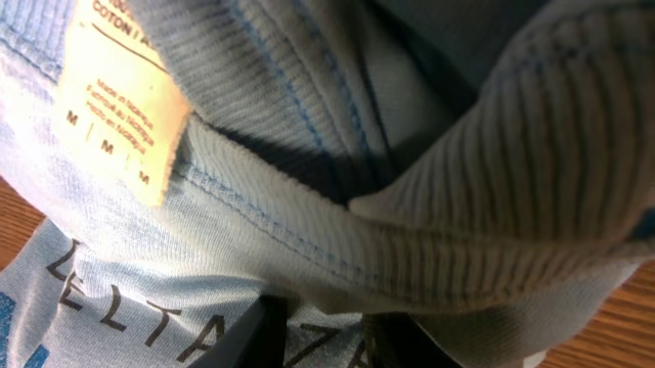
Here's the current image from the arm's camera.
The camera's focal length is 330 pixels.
How big is the gap between the gripper tips and the cloth located at <485, 231>, in cm? Roughly is fine. Tell me briefly.
5 cm away.
